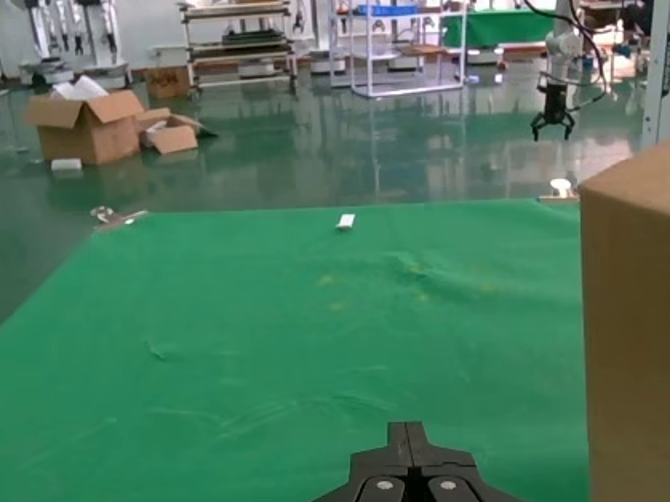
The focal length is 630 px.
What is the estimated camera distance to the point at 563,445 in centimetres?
49.0

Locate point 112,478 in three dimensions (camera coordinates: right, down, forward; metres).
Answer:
(-0.167, 0.172, 0.494)

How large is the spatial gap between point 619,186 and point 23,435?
20.15 inches

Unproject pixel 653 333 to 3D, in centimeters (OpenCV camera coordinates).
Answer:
(13.2, 3.4, 25.6)

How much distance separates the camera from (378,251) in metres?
0.836

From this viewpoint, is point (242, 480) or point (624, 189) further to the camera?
point (242, 480)

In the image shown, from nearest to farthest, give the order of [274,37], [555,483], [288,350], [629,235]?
[629,235] → [555,483] → [288,350] → [274,37]

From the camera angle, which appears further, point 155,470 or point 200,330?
point 200,330

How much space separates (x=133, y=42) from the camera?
5.732 metres

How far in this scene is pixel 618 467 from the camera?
298 millimetres

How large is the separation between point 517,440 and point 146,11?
600.6 cm

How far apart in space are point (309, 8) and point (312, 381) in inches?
211.81

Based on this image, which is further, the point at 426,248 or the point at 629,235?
the point at 426,248

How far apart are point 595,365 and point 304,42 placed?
216.35 inches

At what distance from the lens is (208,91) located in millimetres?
5638

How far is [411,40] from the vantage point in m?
5.356

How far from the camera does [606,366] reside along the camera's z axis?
0.938 feet

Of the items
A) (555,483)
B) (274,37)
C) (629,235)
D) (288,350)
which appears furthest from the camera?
(274,37)

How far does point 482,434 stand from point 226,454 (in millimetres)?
204

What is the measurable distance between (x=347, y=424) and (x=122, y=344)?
273 mm

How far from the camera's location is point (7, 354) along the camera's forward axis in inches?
26.16

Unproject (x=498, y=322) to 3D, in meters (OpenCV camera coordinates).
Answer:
(0.171, 0.074, 0.656)

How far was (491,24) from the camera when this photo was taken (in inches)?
205.05
